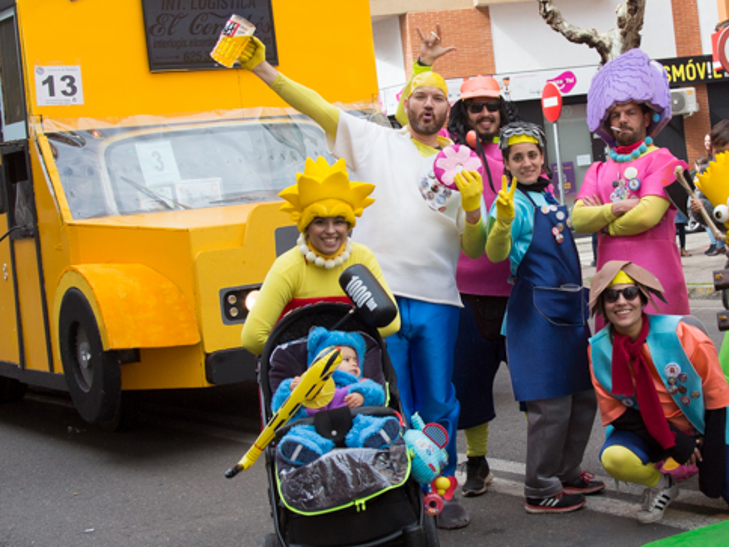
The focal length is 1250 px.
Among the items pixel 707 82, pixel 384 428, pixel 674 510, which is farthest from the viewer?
pixel 707 82

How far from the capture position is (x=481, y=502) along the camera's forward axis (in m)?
6.07

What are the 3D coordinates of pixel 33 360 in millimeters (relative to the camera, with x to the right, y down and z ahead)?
(-2300, 608, 9068)

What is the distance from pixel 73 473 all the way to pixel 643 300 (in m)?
4.47

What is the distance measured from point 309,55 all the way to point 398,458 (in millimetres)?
5215

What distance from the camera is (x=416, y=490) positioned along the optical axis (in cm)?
438

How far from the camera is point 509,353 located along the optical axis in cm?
562

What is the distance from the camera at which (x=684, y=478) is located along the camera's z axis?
574cm

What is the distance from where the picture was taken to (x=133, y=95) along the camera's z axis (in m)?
8.60

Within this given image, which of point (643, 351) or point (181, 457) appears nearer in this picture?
point (643, 351)

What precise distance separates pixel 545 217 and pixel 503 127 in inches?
20.0

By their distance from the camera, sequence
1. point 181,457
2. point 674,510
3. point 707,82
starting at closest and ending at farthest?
point 674,510
point 181,457
point 707,82

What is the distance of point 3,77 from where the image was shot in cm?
875

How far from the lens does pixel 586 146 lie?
32.0 meters

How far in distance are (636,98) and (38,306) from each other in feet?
16.4

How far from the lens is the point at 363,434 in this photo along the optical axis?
4.27m

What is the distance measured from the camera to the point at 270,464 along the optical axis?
4504mm

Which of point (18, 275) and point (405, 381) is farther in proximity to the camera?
point (18, 275)

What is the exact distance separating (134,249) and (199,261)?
618mm

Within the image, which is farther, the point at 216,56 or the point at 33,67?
the point at 33,67

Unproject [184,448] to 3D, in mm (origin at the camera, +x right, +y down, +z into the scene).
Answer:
(-1182, 1159, 8501)

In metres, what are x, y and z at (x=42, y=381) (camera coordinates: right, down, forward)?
(-2.20, 0.75, 8.93)

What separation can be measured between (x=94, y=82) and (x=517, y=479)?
13.3 ft
